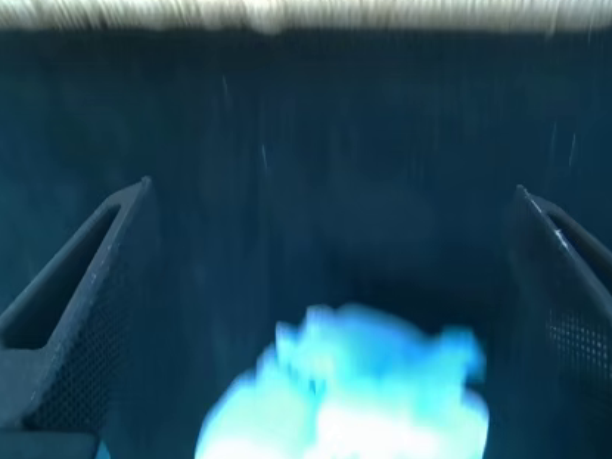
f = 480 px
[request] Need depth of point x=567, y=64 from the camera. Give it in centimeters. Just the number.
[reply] 24.6
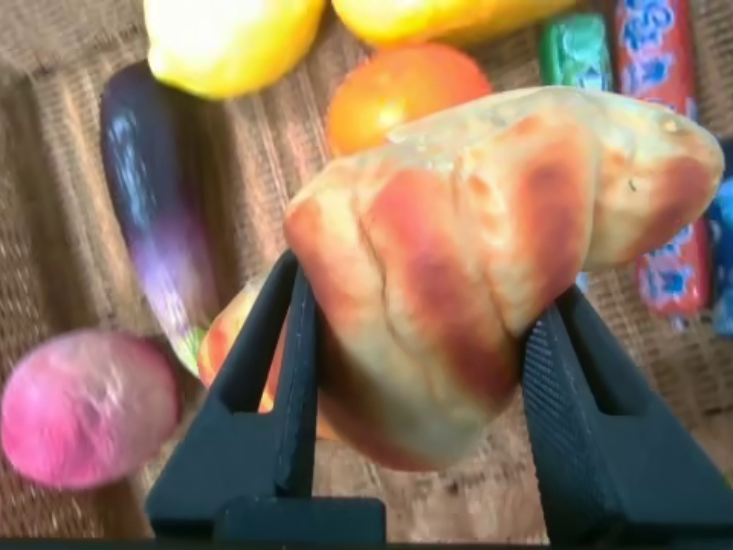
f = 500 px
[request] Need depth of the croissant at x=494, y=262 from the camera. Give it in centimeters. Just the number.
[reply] 8.7
